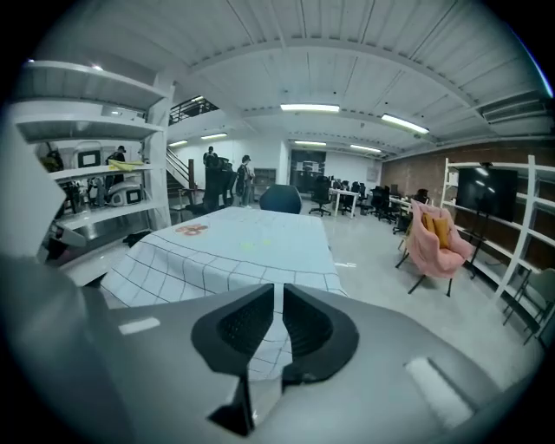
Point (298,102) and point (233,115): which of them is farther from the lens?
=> Point (233,115).
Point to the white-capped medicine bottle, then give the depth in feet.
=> Not in view.
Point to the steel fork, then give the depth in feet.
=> No steel fork visible.
